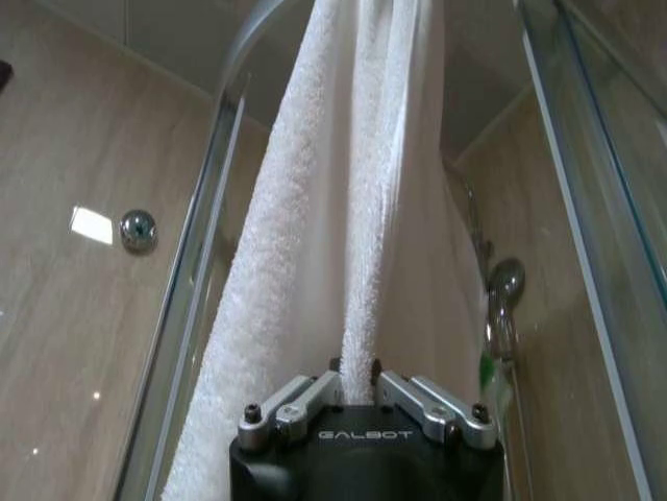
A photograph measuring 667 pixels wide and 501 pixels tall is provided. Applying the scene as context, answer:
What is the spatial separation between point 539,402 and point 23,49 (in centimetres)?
157.4

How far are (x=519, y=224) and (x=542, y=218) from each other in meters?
0.07

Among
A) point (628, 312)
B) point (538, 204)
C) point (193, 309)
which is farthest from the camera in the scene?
point (538, 204)

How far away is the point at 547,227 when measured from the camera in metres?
0.93

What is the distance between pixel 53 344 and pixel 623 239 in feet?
3.53

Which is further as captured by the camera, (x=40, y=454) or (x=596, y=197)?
(x=40, y=454)

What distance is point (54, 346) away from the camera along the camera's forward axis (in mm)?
780

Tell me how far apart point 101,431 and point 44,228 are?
1.357ft

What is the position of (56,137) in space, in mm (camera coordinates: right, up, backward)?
(-776, 242, -937)

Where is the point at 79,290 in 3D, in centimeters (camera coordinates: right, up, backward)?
(-63.8, -6.8, -83.7)

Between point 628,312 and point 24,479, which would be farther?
point 24,479

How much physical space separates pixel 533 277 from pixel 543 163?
25.8cm

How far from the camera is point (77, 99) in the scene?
999mm

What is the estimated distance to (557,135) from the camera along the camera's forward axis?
46.9cm

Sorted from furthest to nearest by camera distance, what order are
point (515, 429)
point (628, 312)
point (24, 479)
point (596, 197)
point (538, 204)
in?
point (538, 204), point (515, 429), point (24, 479), point (596, 197), point (628, 312)

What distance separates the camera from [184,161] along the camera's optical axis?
3.569 feet

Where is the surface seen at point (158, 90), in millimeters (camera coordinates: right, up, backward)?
(-594, 410, -1130)

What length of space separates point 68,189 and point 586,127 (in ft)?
3.77

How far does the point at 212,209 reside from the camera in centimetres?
63.3

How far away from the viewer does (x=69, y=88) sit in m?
1.00

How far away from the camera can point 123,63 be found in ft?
3.62

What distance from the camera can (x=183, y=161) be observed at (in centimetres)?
108.6
